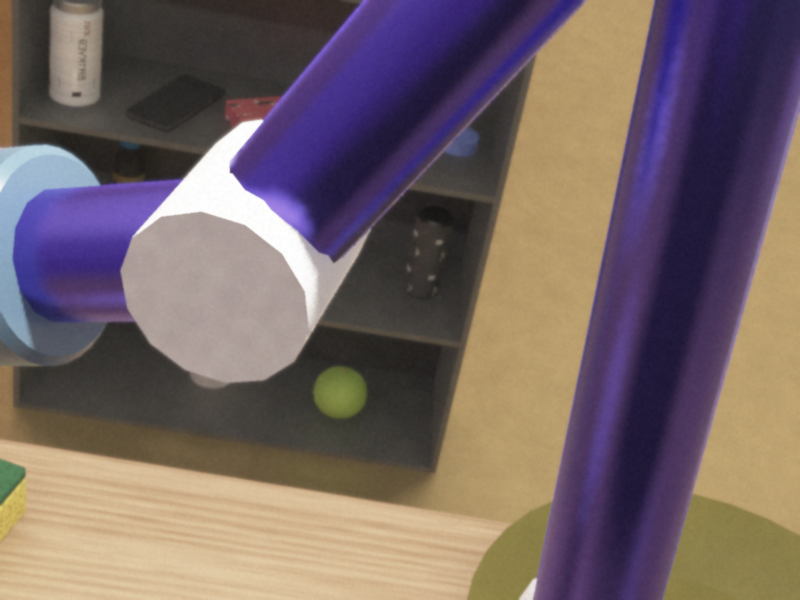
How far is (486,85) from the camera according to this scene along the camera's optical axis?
333mm

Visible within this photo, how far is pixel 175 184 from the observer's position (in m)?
0.383

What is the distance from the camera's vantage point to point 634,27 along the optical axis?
142.75 inches

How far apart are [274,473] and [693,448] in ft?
5.347

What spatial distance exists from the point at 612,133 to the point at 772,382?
896mm

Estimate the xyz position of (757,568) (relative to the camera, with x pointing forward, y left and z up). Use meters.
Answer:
(0.787, -0.210, -0.158)

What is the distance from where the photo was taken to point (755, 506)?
2.102m

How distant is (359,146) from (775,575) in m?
0.540

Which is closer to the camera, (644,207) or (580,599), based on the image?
(644,207)

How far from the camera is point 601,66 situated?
3380 mm

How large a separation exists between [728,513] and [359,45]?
55.3cm

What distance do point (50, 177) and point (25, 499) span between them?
37.3cm

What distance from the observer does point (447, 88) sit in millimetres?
329

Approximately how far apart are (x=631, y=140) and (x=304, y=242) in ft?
0.296

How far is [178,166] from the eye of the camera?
2018 mm

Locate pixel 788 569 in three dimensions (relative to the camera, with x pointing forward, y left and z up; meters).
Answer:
(0.786, -0.228, -0.158)

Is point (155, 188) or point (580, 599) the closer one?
point (155, 188)

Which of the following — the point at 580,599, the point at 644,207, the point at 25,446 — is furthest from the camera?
the point at 25,446

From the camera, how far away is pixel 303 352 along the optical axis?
2207 millimetres

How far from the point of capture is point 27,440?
1.957 metres

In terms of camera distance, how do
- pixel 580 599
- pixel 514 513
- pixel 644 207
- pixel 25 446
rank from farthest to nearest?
pixel 514 513, pixel 25 446, pixel 580 599, pixel 644 207

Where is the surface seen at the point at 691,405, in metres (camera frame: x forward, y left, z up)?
(0.379, -0.083, -0.030)

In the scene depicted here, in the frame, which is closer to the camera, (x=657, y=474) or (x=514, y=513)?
(x=657, y=474)
